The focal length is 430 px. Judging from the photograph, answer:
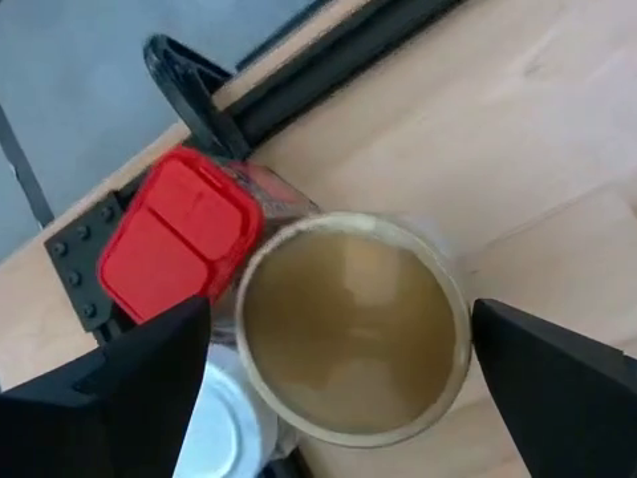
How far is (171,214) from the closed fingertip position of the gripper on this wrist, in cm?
7.3

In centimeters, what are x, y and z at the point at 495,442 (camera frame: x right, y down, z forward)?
(8.2, 9.4, 20.2)

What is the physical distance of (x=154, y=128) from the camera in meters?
1.193

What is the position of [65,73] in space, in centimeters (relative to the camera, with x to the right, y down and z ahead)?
(-77.8, -50.9, 127.1)

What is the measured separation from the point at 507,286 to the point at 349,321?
117 millimetres

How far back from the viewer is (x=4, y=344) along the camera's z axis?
288 mm

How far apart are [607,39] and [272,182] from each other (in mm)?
148

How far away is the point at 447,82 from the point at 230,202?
118 millimetres

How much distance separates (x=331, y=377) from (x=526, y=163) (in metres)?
0.137

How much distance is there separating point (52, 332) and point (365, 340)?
25.4 centimetres

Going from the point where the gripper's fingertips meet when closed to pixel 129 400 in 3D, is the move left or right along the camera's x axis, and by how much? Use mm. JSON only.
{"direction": "left", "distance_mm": 33}

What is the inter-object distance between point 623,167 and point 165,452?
19.7cm

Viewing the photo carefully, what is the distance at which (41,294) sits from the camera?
274mm

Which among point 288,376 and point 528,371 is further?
point 288,376

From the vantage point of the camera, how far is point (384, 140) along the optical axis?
207 mm

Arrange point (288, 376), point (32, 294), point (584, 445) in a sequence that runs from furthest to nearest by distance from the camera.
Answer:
point (32, 294) > point (288, 376) > point (584, 445)

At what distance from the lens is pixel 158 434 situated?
76 millimetres

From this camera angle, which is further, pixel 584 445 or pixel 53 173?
pixel 53 173

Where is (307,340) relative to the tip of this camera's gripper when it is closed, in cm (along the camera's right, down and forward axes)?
(-0.6, 0.6, 0.0)

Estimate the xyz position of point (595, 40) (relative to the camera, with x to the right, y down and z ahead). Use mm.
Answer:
(112, -81, 181)

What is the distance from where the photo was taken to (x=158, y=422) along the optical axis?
7.5 cm

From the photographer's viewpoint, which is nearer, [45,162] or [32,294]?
[32,294]

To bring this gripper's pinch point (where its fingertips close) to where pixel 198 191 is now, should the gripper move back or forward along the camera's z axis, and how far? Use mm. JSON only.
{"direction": "forward", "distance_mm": 36}

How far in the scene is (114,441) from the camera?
0.200ft

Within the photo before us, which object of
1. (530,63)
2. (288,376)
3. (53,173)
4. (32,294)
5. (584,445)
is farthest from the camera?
(53,173)

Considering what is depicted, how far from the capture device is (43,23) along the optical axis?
1.286 metres

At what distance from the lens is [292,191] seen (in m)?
0.208
